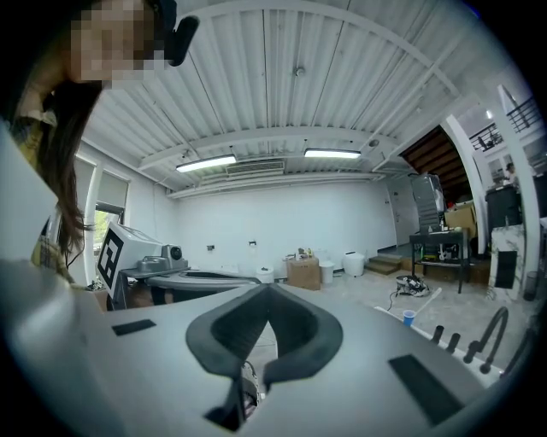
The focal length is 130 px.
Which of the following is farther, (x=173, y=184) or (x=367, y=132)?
(x=173, y=184)

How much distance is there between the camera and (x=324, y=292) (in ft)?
6.953

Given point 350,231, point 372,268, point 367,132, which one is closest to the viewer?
point 367,132

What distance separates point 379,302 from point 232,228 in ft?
10.843

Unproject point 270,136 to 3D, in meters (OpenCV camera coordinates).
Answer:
(-0.010, -1.299, 1.781)

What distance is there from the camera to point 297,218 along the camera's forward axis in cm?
322.7

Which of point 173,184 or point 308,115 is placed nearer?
point 308,115

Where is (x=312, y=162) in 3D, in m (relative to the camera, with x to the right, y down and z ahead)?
(1.012, -1.440, 2.929)

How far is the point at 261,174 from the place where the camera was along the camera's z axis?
276.5 centimetres

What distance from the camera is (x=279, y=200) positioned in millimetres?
3288

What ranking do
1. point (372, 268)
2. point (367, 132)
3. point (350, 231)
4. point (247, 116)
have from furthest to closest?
point (350, 231), point (372, 268), point (367, 132), point (247, 116)

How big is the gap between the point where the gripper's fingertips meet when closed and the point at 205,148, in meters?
2.318

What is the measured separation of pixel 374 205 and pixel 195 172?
5045 millimetres

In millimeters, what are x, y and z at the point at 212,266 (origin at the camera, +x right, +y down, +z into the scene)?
(-1520, 1185, 3070)

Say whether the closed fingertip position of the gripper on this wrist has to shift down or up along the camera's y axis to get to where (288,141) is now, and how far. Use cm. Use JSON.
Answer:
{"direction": "up", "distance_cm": 153.8}

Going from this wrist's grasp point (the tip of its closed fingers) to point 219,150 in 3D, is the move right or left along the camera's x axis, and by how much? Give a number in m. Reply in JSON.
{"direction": "left", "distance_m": 0.978}

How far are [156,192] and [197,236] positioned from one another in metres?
1.545

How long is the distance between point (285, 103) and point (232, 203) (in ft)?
8.231

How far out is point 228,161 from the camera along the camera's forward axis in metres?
2.079

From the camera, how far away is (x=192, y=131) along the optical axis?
61.72 inches

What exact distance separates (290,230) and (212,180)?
7.433 ft

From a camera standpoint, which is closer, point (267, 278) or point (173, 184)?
point (267, 278)

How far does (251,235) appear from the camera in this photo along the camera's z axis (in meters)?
3.177

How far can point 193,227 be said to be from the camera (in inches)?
125.39

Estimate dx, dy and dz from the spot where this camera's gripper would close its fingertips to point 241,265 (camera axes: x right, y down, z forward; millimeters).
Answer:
(-736, 1071, 2979)

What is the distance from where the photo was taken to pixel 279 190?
3322mm

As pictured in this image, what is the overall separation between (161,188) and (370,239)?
5826 millimetres
